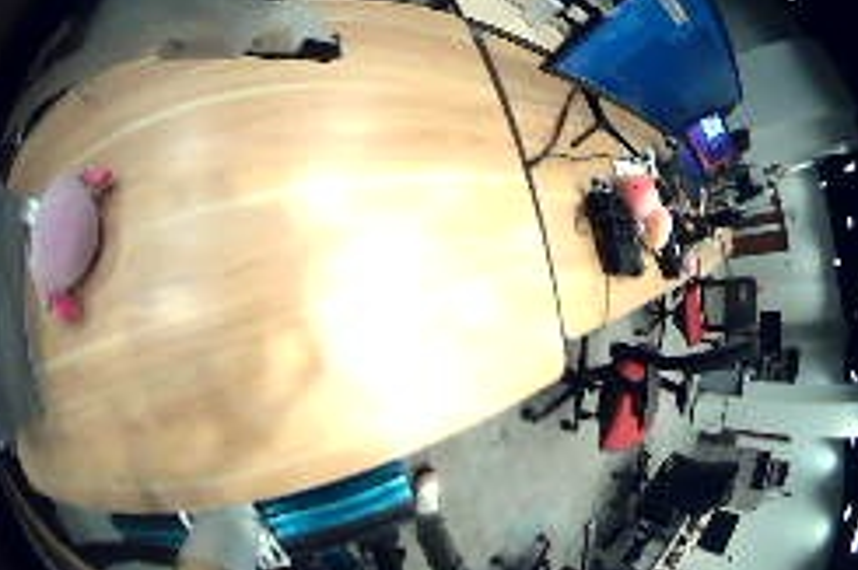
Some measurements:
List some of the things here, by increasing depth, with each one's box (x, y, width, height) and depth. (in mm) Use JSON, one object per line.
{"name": "black electronic device", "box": [585, 182, 59, 94], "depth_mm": 486}
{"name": "pink and white plush", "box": [616, 175, 56, 73], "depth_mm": 526}
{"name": "pink plush toy", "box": [616, 175, 46, 45], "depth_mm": 526}
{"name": "red office chair", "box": [595, 357, 67, 94], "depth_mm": 857}

